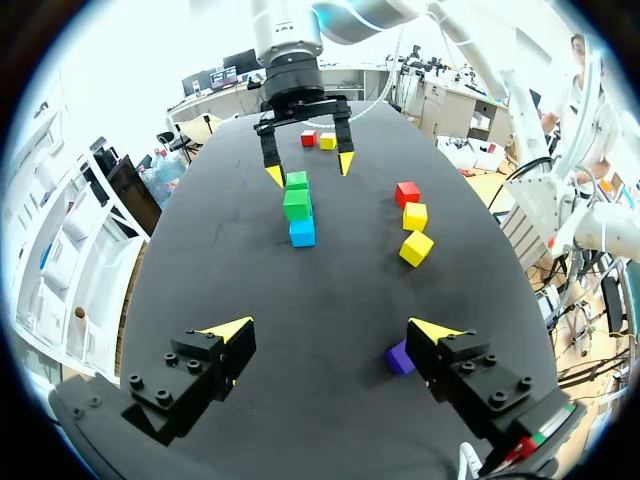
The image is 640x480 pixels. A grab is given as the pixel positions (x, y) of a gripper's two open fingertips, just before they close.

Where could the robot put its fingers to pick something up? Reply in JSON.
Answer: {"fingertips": [[280, 222], [319, 216]]}

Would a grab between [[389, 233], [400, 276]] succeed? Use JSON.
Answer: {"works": false, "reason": "slips"}

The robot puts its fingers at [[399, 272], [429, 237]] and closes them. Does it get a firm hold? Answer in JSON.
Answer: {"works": true}

